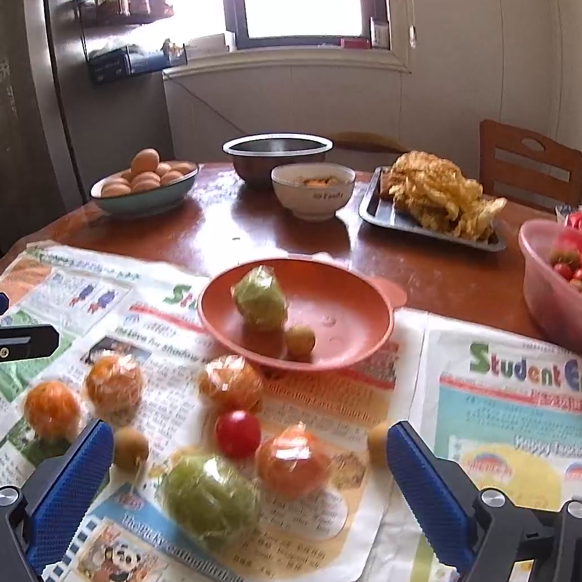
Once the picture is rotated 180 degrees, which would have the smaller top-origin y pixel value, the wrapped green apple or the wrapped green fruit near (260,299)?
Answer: The wrapped green apple.
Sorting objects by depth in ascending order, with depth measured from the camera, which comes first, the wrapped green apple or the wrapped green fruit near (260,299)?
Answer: The wrapped green apple.
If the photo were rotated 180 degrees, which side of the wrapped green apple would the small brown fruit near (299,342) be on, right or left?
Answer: Left.
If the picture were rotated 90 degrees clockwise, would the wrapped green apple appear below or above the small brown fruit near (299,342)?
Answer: Above.
